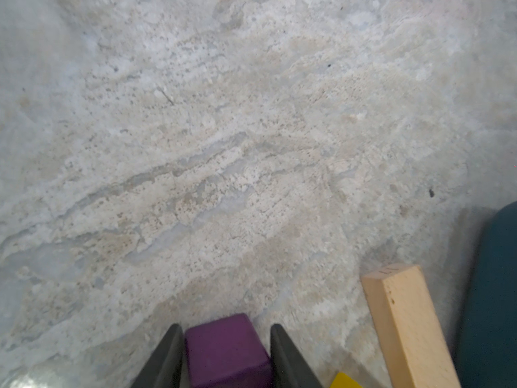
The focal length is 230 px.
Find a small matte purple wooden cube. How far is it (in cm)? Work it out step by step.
Pixel: (223, 355)
Edge pixels: (187, 364), (269, 356)
Apparent size = √((269 - 187)² + (364 - 356)²) = 82 px
Actual size ≈ 2.8 cm
Depth = focal length · actual size / apparent size = 230 · 2.8 / 82 = 7.9 cm
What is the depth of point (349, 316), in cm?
11.5
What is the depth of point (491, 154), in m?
0.158
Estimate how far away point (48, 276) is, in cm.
9.2
